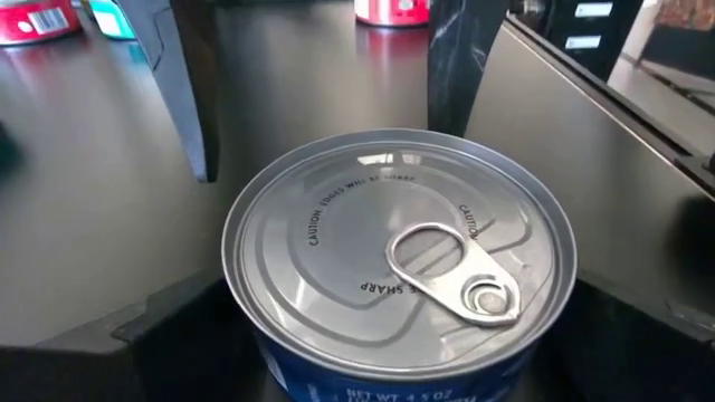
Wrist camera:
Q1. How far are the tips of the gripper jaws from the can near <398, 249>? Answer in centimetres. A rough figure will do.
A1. Around 3 centimetres, I'd say.

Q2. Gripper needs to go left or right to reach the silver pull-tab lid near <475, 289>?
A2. Right.

